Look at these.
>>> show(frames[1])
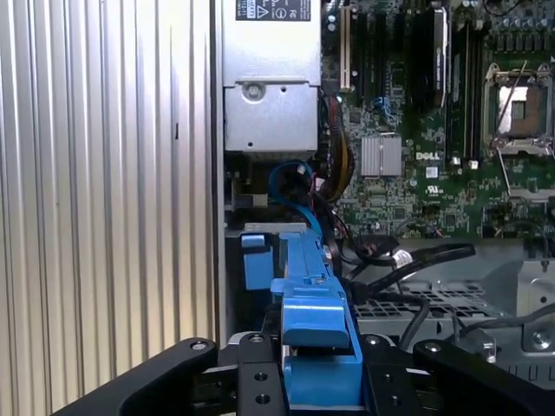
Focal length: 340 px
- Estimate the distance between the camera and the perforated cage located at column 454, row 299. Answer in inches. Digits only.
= 14.2
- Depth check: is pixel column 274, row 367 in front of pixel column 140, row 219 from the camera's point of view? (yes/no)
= yes
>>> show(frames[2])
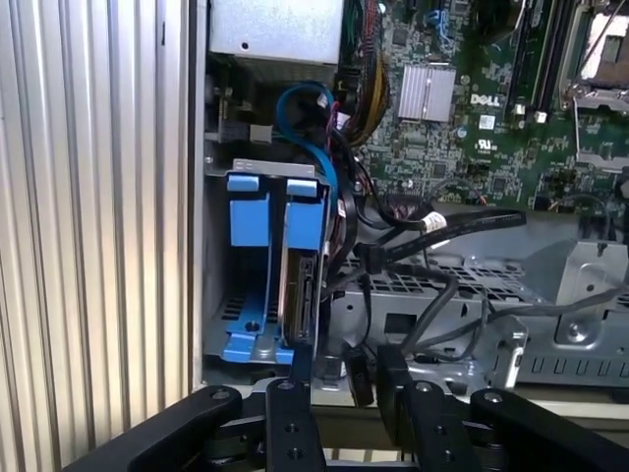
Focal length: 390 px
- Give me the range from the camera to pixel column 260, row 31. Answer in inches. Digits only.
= 7.2
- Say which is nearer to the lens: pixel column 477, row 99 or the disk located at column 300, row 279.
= disk located at column 300, row 279
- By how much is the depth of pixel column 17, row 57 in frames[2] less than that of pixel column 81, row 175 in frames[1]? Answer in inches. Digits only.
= 2.4
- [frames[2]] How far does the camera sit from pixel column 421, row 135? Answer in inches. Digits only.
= 13.3
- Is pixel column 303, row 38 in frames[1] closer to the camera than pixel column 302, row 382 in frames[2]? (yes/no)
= no
